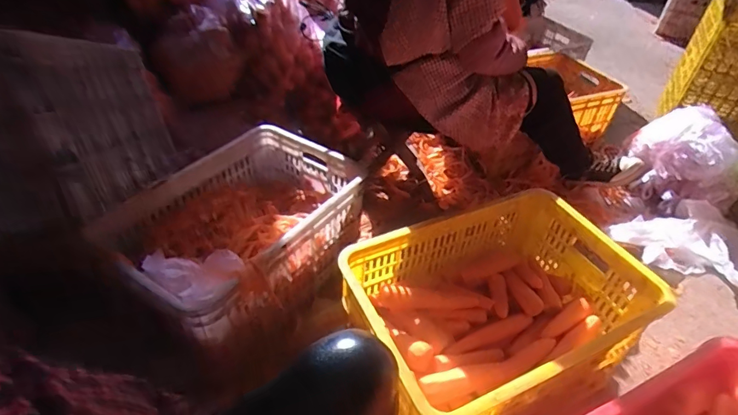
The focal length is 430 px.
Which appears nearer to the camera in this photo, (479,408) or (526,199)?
(479,408)

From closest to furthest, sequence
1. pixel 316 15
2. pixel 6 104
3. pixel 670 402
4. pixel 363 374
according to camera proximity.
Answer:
1. pixel 363 374
2. pixel 6 104
3. pixel 670 402
4. pixel 316 15

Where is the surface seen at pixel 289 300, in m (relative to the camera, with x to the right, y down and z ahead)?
(-0.187, 0.219, 1.013)

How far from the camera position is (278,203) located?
1.15 metres

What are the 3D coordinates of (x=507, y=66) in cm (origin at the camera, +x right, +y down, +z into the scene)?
(34.1, -34.8, 106.7)

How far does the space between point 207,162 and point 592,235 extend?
0.89 m

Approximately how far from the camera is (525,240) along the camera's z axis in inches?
40.44

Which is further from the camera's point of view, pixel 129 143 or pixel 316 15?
pixel 316 15

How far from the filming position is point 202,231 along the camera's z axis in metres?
1.01

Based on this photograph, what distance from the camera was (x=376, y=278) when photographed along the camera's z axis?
0.92m

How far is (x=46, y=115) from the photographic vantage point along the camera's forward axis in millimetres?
611

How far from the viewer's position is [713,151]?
1.25 m

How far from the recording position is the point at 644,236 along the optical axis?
1258 millimetres

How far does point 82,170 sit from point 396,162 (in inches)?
39.03

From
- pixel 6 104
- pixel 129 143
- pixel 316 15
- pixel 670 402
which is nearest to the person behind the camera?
pixel 6 104

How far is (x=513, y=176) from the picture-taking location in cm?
145.4

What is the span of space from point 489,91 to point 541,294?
0.50 metres

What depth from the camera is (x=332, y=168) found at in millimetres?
1102

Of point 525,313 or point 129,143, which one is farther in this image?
point 525,313

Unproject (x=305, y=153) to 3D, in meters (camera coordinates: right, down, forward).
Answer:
(-0.164, -0.141, 1.121)

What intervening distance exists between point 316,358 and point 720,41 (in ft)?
6.01

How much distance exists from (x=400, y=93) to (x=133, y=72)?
0.61m

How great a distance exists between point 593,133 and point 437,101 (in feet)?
2.58
